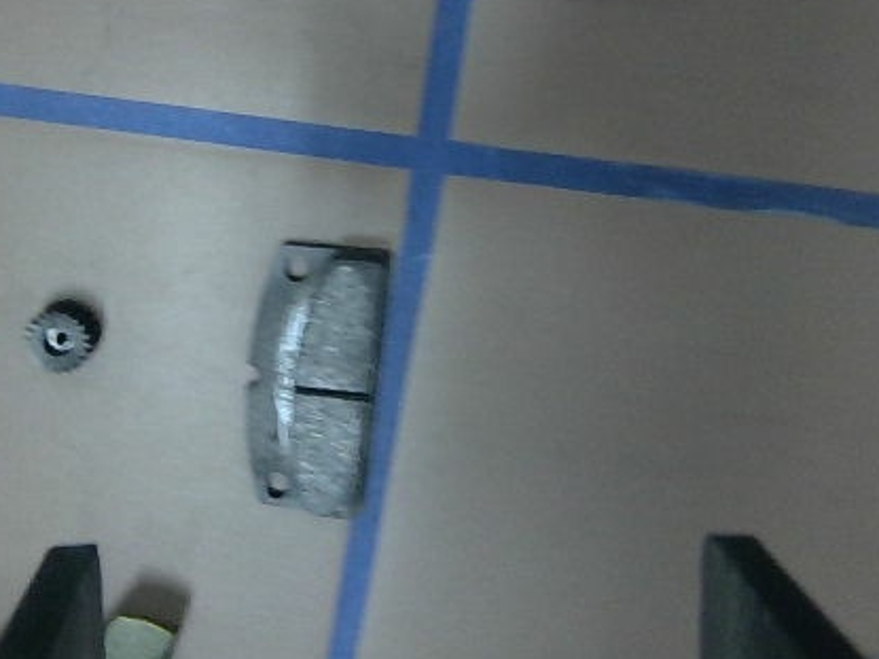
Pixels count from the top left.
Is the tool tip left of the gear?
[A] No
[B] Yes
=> A
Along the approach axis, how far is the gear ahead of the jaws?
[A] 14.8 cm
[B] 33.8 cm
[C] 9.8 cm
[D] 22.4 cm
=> A
